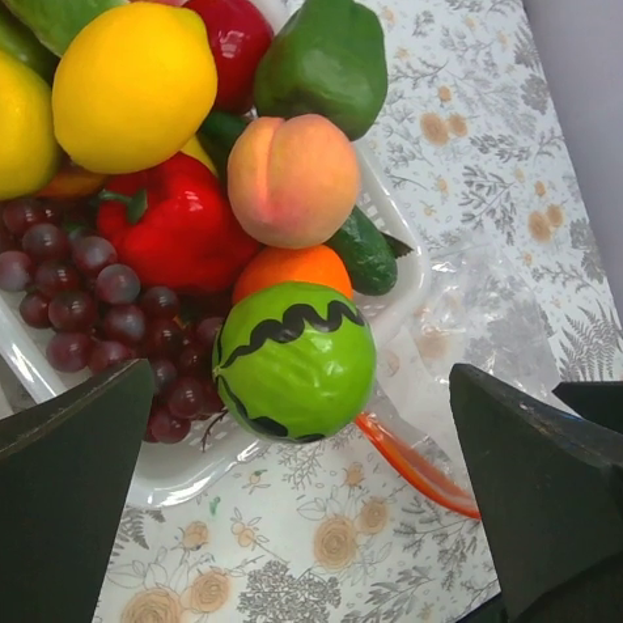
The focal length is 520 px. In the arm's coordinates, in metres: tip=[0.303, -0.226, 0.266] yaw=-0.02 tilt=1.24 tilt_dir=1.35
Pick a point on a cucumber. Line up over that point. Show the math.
Cucumber: pixel (364, 250)
Going straight down, the gripper lands at: (171, 414)
Offset right in the picture ≈ 0.123 m
Offset up in the picture ≈ 0.117 m
Picture right, in the arm's axes = (cos(yaw), sin(yaw)) = (cos(-0.02), sin(-0.02)) = (1.000, -0.020)
Picture up, in the arm's axes = (-sin(yaw), cos(yaw)) = (0.020, 1.000)
Move = offset right × picture right + offset up × picture up = 0.123 × (1.000, -0.020) + 0.117 × (0.020, 1.000) = (0.125, 0.115) m
Goal = tip + move = (0.303, -0.226) + (0.125, 0.115) = (0.428, -0.111) m
Distance to move = √(0.125² + 0.115²) = 0.170 m
Lined up already (within 0.02 m)? 0.170 ≥ 0.02, so no
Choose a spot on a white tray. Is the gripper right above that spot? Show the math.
White tray: pixel (173, 473)
Going straight down, the gripper lands at: (171, 414)
Offset right in the picture ≈ 0.009 m
Offset up in the picture ≈ -0.028 m
Picture right, in the arm's axes = (cos(yaw), sin(yaw)) = (cos(-0.02), sin(-0.02)) = (1.000, -0.020)
Picture up, in the arm's axes = (-sin(yaw), cos(yaw)) = (0.020, 1.000)
Move = offset right × picture right + offset up × picture up = 0.009 × (1.000, -0.020) + (-0.028) × (0.020, 1.000) = (0.008, -0.028) m
Goal = tip + move = (0.303, -0.226) + (0.008, -0.028) = (0.311, -0.254) m
Distance to move = √(0.008² + (-0.028)²) = 0.029 m
Lined up (within 0.02 m)? 0.029 ≥ 0.02, so no
